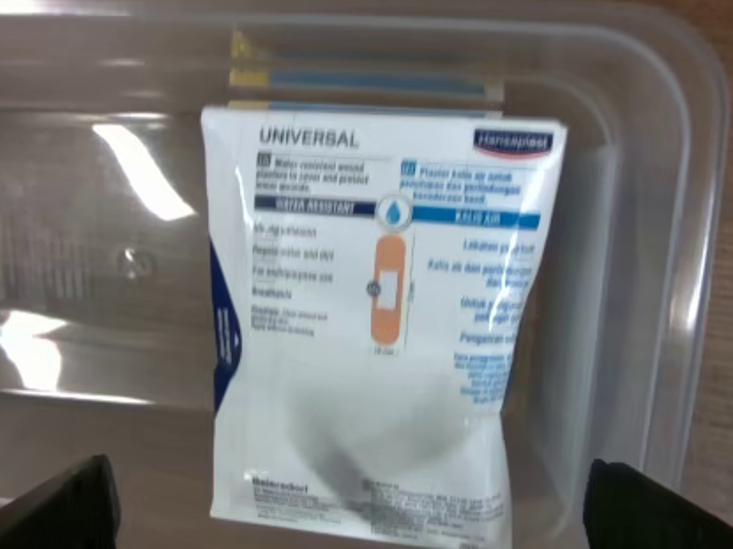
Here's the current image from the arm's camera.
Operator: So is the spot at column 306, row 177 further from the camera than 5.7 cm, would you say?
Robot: yep
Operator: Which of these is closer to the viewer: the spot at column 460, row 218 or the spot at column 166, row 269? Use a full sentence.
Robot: The nearer to the camera, of the spot at column 460, row 218 and the spot at column 166, row 269, is the spot at column 460, row 218.
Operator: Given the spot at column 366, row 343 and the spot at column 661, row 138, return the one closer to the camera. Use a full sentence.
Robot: Of the spot at column 366, row 343 and the spot at column 661, row 138, nearest the camera position is the spot at column 366, row 343.
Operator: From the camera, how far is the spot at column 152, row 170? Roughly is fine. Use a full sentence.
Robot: The spot at column 152, row 170 lies at roughly 21 cm from the camera.
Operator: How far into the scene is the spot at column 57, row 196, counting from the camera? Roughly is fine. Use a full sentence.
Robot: The camera depth at the spot at column 57, row 196 is 22 cm.
